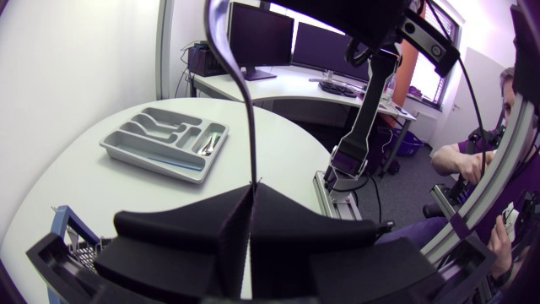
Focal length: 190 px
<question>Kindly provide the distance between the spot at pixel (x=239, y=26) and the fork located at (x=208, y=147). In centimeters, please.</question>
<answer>89.6 centimeters</answer>
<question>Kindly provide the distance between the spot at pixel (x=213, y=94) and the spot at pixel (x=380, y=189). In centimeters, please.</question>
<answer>170.7 centimeters</answer>
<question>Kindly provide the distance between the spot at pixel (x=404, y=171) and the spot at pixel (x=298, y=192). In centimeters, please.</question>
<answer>217.5 centimeters</answer>
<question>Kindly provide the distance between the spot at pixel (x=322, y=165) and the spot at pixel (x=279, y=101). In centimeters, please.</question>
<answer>180.2 centimeters</answer>
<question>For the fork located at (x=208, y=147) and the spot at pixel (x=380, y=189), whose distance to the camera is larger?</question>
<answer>the spot at pixel (x=380, y=189)</answer>
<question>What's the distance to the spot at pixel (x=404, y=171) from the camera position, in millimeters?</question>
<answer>1858 millimeters</answer>
